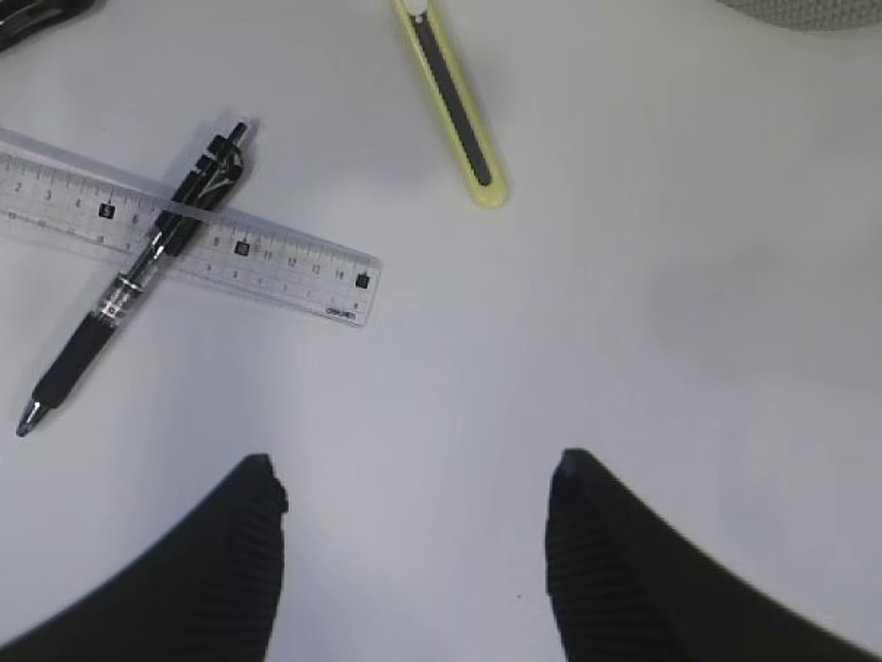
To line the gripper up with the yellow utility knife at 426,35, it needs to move 1 centimeter right.
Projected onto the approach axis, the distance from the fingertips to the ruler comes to 16 centimeters.
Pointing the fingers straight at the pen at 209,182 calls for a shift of 7 centimeters left and 1 centimeter up.
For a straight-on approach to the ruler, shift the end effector 14 centimeters left and 1 centimeter up.
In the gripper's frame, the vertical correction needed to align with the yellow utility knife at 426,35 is 6 centimeters up.
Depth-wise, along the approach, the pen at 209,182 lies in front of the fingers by 18 centimeters.
